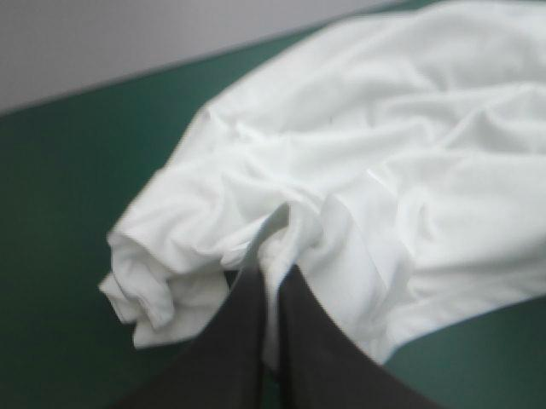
> What depth would a depth sensor at the camera report for point (x=535, y=368)? Round it.
around 27 cm
> In the actual world, point (x=59, y=161) is how far from point (x=114, y=27)? Round it.
around 14 cm
> Camera distance of point (x=20, y=133)? Round it.
around 36 cm
> How much distance separates the camera from point (x=21, y=316)? Round it.
around 31 cm
> distance from camera to point (x=153, y=106)? Round it.
around 36 cm
> At what distance from the camera does point (x=59, y=161) appear? Round it.
around 35 cm
> how far between point (x=208, y=96) and point (x=535, y=368)
Round it.
around 30 cm
> How far is point (x=208, y=96) from me, looking through this camera? Round it.
around 36 cm
